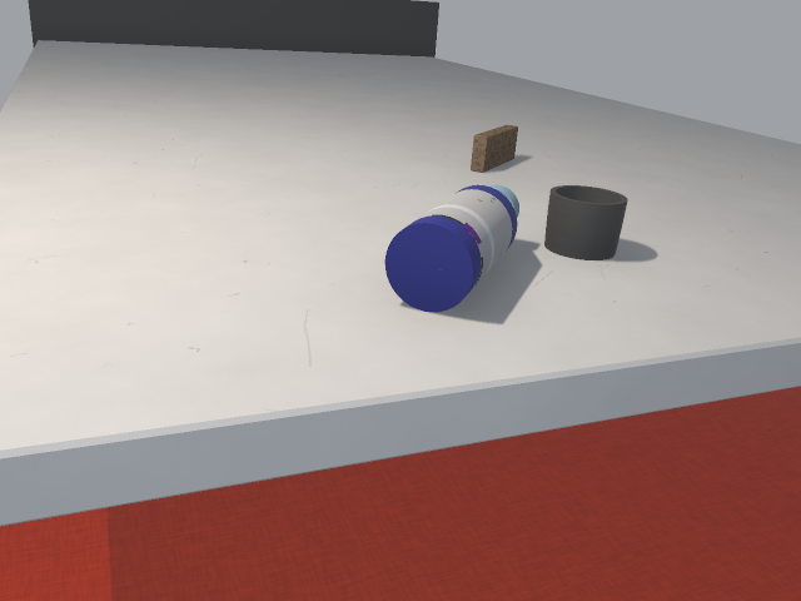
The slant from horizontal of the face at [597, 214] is 89°.
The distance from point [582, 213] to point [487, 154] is 245mm.
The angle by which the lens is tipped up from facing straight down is 68°.
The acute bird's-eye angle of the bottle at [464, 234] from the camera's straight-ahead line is 20°.
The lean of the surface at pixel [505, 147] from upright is 0°.
